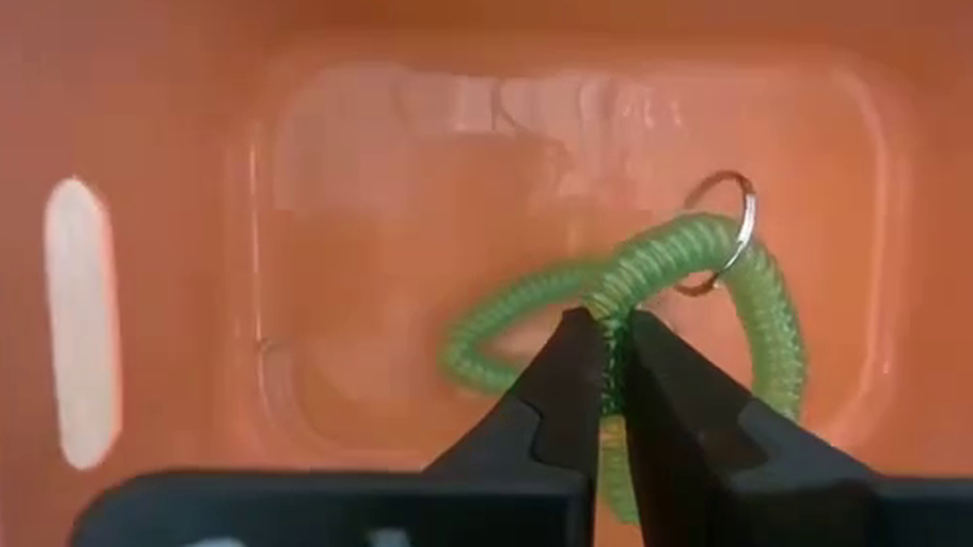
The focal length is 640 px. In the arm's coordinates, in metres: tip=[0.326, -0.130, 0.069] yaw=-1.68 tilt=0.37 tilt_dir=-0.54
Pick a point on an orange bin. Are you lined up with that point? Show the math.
Orange bin: pixel (370, 117)
Where the gripper would land: (548, 315)
Offset right in the image ≈ -0.046 m
Offset up in the image ≈ 0.051 m
Image right, in the arm's axes = (cos(yaw), sin(yaw)) = (cos(-1.68), sin(-1.68)) = (-0.109, -0.994)
Image up, in the arm's axes = (-sin(yaw), cos(yaw)) = (0.994, -0.109)
Move = offset right × image right + offset up × image up = -0.046 × (-0.109, -0.994) + 0.051 × (0.994, -0.109) = (0.056, 0.040) m
Target = tip + move = (0.326, -0.130) + (0.056, 0.040) = (0.382, -0.090) m
Distance to move = √(0.056² + 0.040²) = 0.069 m
Lined up (within 0.02 m)? 0.069 ≥ 0.02, so no
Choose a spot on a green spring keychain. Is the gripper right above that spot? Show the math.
Green spring keychain: pixel (697, 241)
Where the gripper would land: (548, 315)
Offset right in the image ≈ 0.019 m
Offset up in the image ≈ 0.020 m
Image right, in the arm's axes = (cos(yaw), sin(yaw)) = (cos(-1.68), sin(-1.68)) = (-0.109, -0.994)
Image up, in the arm's axes = (-sin(yaw), cos(yaw)) = (0.994, -0.109)
Move = offset right × image right + offset up × image up = 0.019 × (-0.109, -0.994) + 0.020 × (0.994, -0.109) = (0.018, -0.021) m
Target = tip + move = (0.326, -0.130) + (0.018, -0.021) = (0.344, -0.151) m
Distance to move = √(0.018² + (-0.021)²) = 0.028 m
Lined up (within 0.02 m)? 0.028 ≥ 0.02, so no
